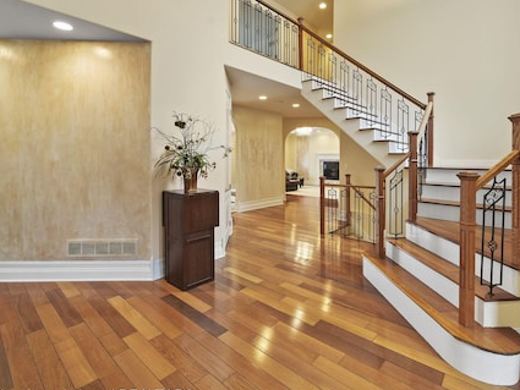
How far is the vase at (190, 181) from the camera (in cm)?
309.2
